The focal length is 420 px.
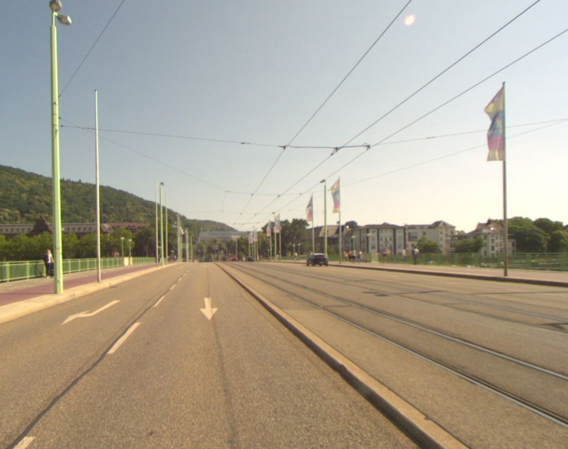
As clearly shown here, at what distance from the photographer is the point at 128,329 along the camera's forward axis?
8.88 m

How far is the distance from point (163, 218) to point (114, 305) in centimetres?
4050

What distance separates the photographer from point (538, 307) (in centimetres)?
1274

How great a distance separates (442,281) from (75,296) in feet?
58.6

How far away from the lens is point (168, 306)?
1278cm

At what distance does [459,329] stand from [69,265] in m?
27.2

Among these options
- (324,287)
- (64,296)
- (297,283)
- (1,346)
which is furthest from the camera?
(297,283)

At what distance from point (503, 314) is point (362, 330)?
4.23 metres

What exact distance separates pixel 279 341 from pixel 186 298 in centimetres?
809

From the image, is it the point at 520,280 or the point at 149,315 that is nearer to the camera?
the point at 149,315

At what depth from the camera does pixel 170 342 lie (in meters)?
7.64

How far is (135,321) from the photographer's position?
982cm

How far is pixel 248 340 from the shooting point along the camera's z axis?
7660 mm

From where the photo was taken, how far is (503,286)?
19.8m

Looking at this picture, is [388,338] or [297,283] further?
[297,283]

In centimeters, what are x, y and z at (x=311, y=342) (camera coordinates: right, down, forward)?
(40, 199, 714)

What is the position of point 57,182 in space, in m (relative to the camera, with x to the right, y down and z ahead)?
(-8.38, -1.57, 14.27)

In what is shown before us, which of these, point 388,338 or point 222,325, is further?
point 222,325

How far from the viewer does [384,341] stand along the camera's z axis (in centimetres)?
748

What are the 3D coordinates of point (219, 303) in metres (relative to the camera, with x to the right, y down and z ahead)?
(-2.12, 2.51, 13.06)

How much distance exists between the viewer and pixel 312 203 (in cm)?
6224

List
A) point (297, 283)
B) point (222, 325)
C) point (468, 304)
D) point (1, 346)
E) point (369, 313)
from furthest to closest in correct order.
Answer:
point (297, 283), point (468, 304), point (369, 313), point (222, 325), point (1, 346)

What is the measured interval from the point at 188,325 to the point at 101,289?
34.4 feet
